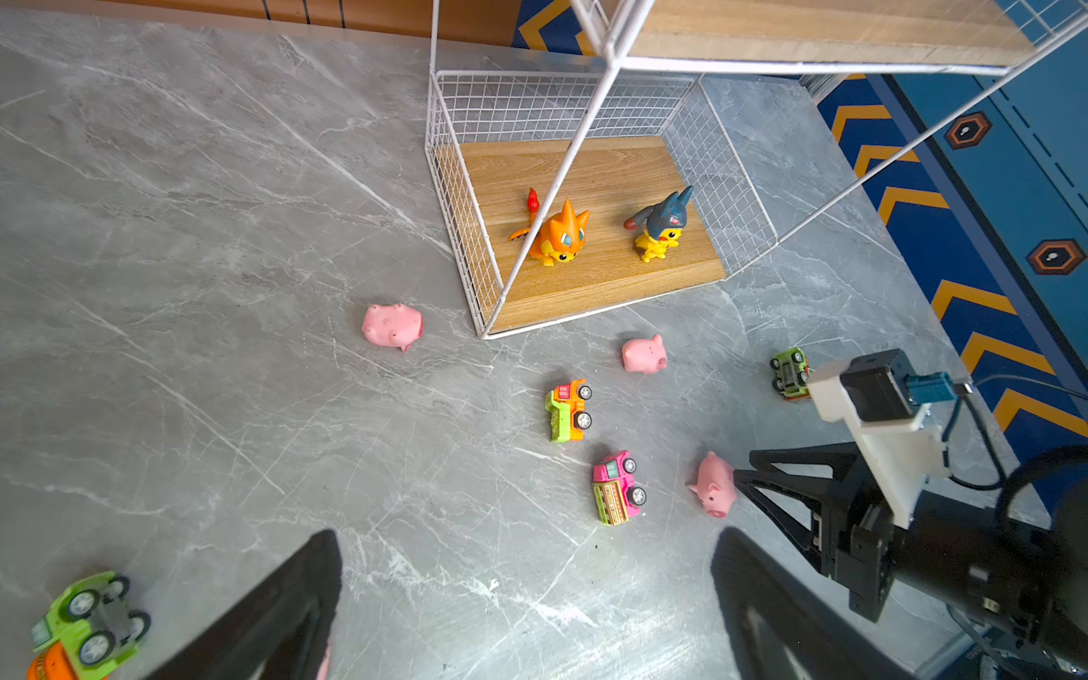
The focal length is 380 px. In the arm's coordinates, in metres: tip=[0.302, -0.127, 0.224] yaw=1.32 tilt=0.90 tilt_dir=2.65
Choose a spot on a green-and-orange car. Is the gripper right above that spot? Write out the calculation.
Green-and-orange car: at (88, 624)
Where the gripper would land: (443, 523)
Gap right in the image ~ -0.177 m
Gap up in the image ~ -0.041 m
Image right, in the arm's axes = (cos(yaw), sin(yaw)) = (cos(1.32), sin(1.32)) = (0.248, 0.969)
Image up, in the arm's axes = (-sin(yaw), cos(yaw)) = (-0.969, 0.248)
Move = gap right * image right + gap up * image up = -0.177 * (0.248, 0.969) + (-0.041) * (-0.969, 0.248) = (-0.004, -0.182) m
New position = tip + move = (0.302, -0.127) + (-0.004, -0.182) = (0.298, -0.309) m
Length of the move = sqrt((-0.004)**2 + (-0.182)**2) = 0.182 m
Lined up (within 0.02 m)? 0.182 >= 0.02, so no
